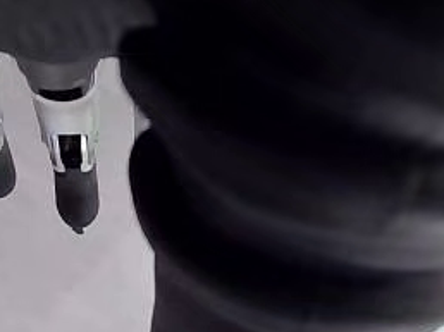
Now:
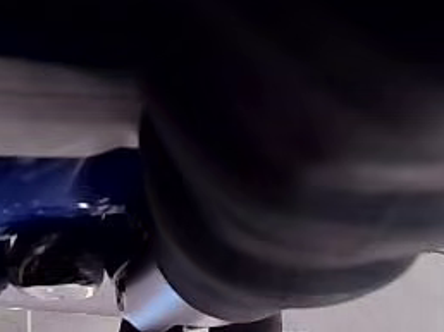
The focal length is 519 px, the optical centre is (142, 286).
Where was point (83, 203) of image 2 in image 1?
moved
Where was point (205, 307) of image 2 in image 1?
on the gripper
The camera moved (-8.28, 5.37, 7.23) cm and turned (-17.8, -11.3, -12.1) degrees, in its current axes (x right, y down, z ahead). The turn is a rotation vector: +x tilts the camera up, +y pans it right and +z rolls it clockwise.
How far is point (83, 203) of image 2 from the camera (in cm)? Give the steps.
Match in image 1: it moved, so can't triangulate
Depth ≈ 9.0 cm
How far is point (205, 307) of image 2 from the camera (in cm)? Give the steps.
Match in image 1: it moves with the camera, so can't triangulate
Depth ≈ 9.6 cm
